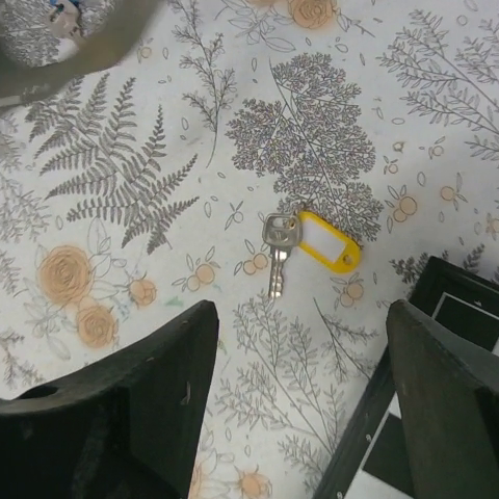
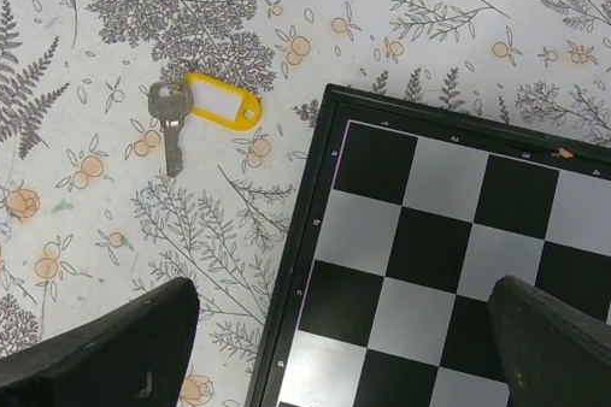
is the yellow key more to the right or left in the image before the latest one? right
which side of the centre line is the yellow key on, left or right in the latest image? left
